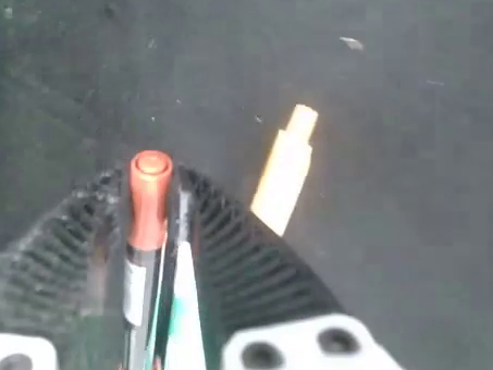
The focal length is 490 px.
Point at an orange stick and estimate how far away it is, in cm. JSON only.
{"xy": [284, 169], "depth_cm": 17.8}
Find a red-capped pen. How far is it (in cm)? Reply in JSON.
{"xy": [147, 222], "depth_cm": 12.8}
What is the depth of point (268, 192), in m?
0.179
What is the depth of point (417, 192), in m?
0.185
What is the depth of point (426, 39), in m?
0.168
